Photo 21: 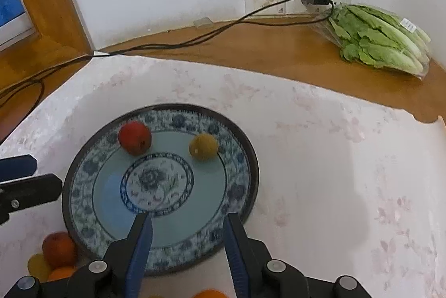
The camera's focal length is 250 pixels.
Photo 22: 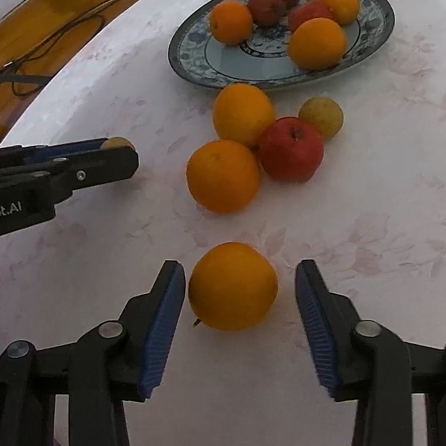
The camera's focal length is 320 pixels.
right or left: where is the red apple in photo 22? right
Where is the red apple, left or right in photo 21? left
